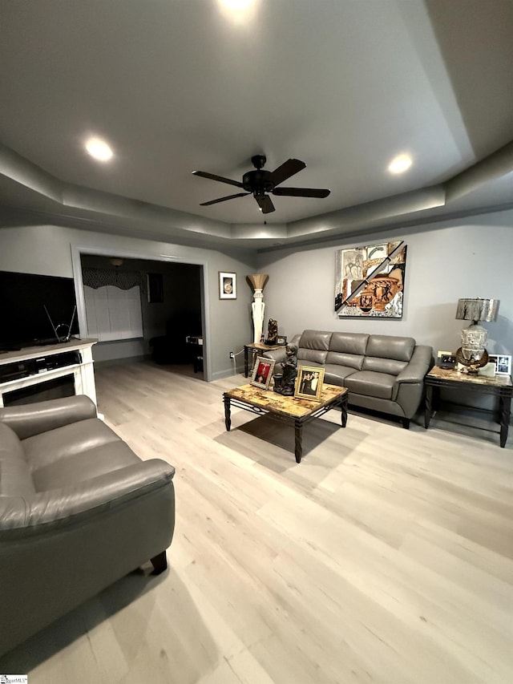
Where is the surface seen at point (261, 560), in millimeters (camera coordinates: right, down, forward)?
(29, 1199, 1448)

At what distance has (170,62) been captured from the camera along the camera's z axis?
53.7 inches

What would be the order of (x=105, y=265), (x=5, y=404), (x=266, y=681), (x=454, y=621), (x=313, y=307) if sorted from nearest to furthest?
(x=266, y=681) → (x=454, y=621) → (x=5, y=404) → (x=313, y=307) → (x=105, y=265)

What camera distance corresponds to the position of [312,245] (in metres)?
4.56

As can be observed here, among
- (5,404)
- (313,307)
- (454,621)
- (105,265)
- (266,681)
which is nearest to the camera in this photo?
(266,681)

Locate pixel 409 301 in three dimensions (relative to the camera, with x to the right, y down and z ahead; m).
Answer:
(2.11, -0.55, 3.62)

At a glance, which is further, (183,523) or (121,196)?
(121,196)

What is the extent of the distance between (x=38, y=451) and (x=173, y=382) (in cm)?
314

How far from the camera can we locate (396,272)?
12.1ft

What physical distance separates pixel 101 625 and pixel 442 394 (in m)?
3.80

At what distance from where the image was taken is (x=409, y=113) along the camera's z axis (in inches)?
69.2

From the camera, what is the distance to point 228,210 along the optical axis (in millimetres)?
3576

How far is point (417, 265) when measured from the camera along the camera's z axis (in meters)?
3.52

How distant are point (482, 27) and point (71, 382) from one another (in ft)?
13.1

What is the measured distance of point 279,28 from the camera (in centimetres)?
119

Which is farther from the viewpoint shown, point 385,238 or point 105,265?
point 105,265

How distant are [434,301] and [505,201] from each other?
3.92 feet

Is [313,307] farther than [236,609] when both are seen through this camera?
Yes

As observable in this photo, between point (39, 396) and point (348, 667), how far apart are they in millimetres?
3059

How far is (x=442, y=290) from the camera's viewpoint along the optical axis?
11.0 feet

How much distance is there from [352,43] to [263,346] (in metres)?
3.69

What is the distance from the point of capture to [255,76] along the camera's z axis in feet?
4.77

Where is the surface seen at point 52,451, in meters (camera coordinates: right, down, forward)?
(-1.25, 0.67, 1.61)
